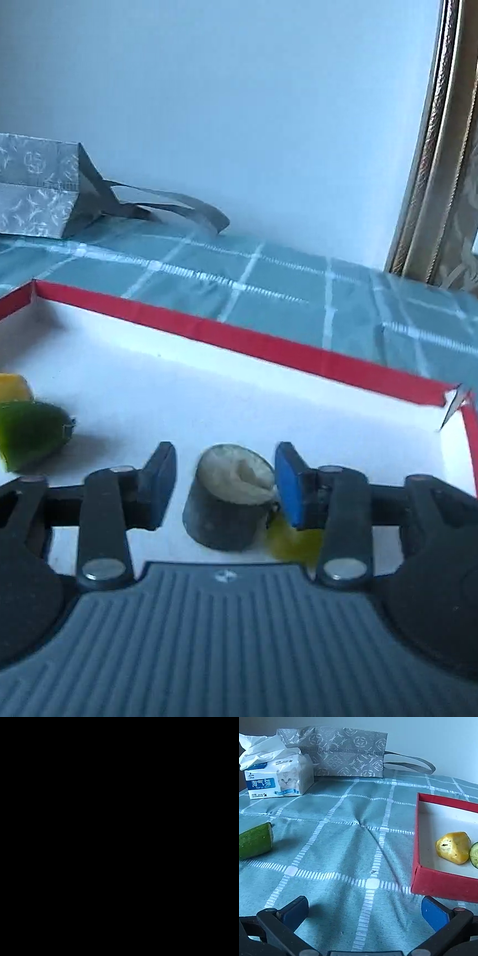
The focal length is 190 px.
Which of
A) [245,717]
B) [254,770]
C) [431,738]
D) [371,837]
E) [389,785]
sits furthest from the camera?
[245,717]

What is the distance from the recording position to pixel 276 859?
8.25 inches

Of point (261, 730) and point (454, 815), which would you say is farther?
point (261, 730)

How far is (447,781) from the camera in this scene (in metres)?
0.507

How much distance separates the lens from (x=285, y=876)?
188 millimetres

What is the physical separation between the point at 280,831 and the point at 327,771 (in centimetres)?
24.9

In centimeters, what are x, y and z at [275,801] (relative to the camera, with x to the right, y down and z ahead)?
(-16.5, -7.2, 35.1)

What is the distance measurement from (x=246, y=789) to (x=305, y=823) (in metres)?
0.292

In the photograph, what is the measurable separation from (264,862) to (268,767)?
23.0 cm

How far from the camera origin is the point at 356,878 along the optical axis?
0.611 ft

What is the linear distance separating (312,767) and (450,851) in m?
0.353

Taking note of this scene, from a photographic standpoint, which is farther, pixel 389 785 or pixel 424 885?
pixel 389 785

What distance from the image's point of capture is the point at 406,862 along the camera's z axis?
0.207 metres

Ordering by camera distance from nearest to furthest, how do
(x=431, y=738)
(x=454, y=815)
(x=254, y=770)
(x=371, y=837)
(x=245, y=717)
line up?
(x=371, y=837)
(x=454, y=815)
(x=254, y=770)
(x=431, y=738)
(x=245, y=717)

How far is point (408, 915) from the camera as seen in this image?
14.8cm

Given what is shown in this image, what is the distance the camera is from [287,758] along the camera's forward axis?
0.344m

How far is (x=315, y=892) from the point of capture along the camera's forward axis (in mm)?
169

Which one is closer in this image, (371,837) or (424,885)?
(424,885)

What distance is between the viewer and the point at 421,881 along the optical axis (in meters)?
0.156

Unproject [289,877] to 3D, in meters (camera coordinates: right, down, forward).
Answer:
(-0.072, 0.042, 0.187)

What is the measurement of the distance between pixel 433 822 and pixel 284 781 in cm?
28.4

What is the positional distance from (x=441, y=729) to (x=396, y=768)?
25.5cm

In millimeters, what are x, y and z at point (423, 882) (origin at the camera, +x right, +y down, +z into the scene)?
(57, 40, 156)
